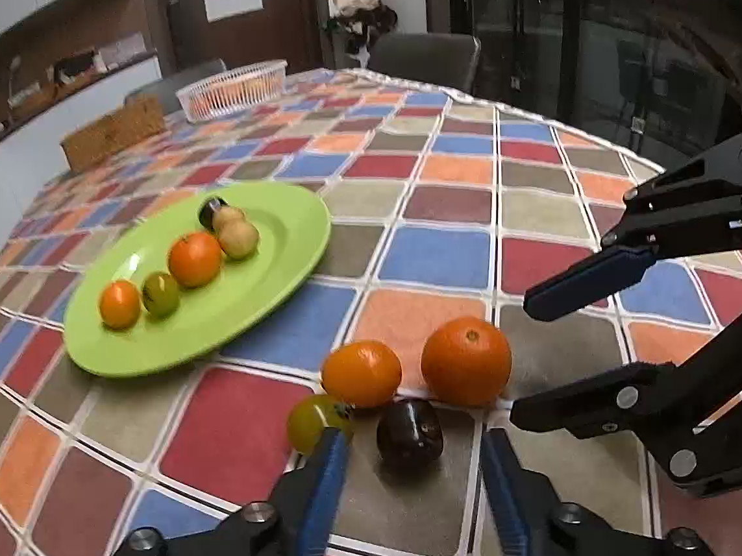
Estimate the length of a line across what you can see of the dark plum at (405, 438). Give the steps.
True span ≈ 2.6 cm
Edge pixels: (377, 445), (442, 431)
Span in the image = √((442 - 377)² + (445 - 431)²) = 66 px
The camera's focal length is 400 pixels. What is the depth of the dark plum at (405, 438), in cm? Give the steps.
Depth = focal length × true span / span in the image = 400 × 2.6 / 66 = 15.8 cm
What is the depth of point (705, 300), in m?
0.22
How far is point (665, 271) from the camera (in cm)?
24.5
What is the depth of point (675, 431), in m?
0.08
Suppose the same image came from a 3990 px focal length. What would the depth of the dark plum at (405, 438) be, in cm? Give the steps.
Depth = focal length × true span / span in the image = 3990 × 2.6 / 66 = 157.2 cm
